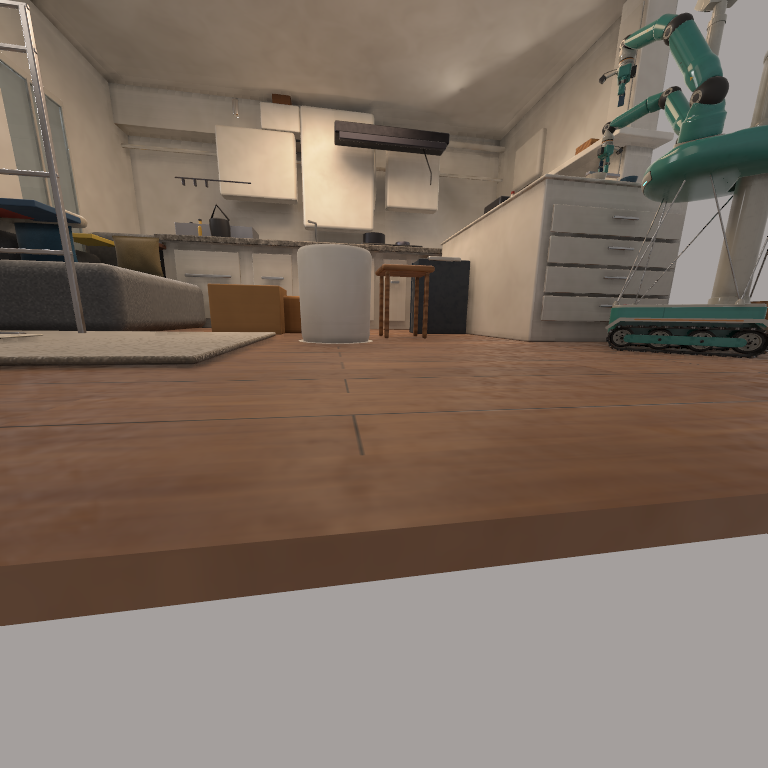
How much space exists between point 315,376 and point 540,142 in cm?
445.7

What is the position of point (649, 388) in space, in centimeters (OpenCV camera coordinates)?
(57.0, 1.0, 68.0)

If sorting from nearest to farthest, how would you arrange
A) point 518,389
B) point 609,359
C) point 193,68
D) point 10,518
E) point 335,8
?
point 10,518 < point 518,389 < point 609,359 < point 335,8 < point 193,68

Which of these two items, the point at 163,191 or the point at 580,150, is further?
the point at 163,191

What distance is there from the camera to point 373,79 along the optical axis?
3456 mm

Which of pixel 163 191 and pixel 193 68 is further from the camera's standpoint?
pixel 163 191

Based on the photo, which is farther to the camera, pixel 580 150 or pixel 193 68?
pixel 193 68

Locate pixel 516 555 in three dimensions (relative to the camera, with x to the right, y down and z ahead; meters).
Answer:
(0.100, 0.129, 0.238)

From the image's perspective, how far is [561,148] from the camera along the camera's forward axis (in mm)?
3400

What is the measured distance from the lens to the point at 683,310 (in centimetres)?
143.1

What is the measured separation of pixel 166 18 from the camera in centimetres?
277.9

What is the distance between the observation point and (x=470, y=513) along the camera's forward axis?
0.234 metres

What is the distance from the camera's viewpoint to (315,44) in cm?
302.2

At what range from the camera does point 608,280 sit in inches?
77.56

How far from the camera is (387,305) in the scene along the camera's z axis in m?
2.117

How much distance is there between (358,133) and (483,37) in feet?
4.587

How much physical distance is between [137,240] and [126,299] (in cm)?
117.6

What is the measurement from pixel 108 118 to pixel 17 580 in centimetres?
540.9

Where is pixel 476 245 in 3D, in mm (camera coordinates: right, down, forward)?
(784, -1174, 2683)

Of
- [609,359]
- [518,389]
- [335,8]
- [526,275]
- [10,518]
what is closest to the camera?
[10,518]

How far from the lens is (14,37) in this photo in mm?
2498

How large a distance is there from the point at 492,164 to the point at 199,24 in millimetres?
3715

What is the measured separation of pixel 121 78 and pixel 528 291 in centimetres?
495.7
